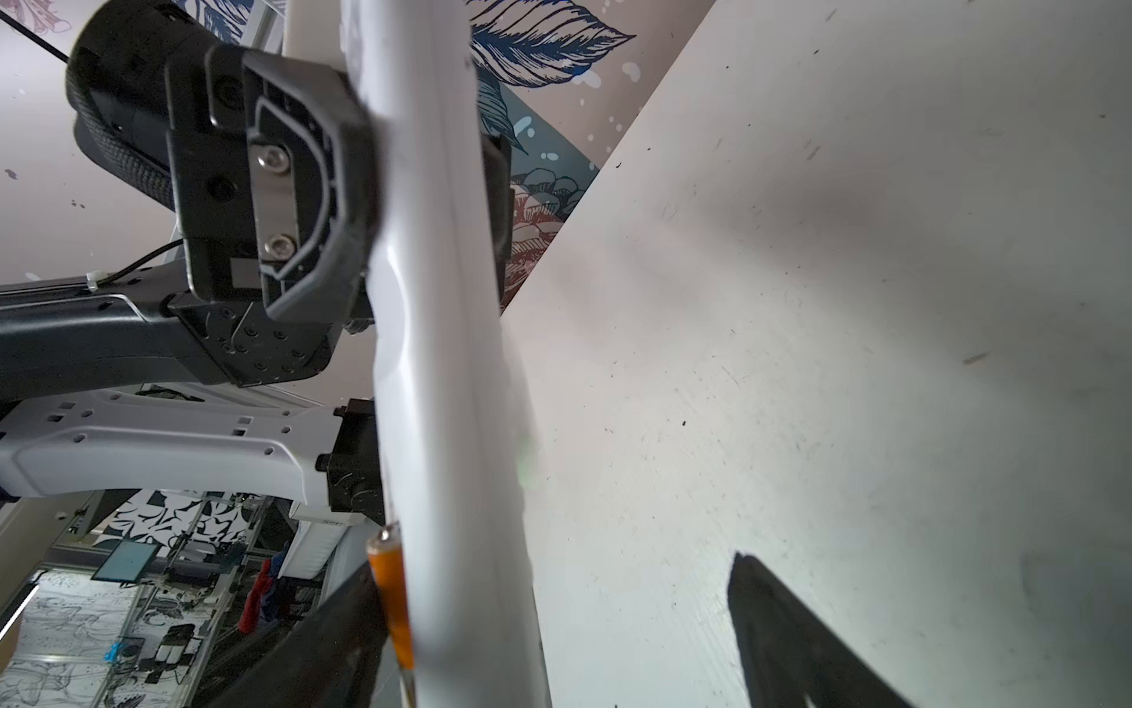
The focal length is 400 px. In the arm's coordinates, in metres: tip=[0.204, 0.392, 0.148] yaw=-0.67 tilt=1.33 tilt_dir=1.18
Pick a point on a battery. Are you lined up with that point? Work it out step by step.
Battery: pixel (390, 589)
Spot straight below the gripper: (560, 575)
Error right in the image: about -0.010 m
Error up in the image: about -0.007 m
Image right, in the arm's axes = (cos(yaw), sin(yaw)) = (cos(-0.67), sin(-0.67)) = (0.784, -0.621)
Image up, in the arm's axes = (-sin(yaw), cos(yaw)) = (0.621, 0.784)
Move = error right * image right + error up * image up = -0.010 * (0.784, -0.621) + (-0.007) * (0.621, 0.784) = (-0.012, 0.001) m
New position = tip + move = (0.204, 0.392) + (-0.012, 0.001) = (0.192, 0.393) m
Distance to move = sqrt((-0.012)^2 + 0.001^2) = 0.012 m
Lined up (within 0.02 m)? 0.012 < 0.02, so yes
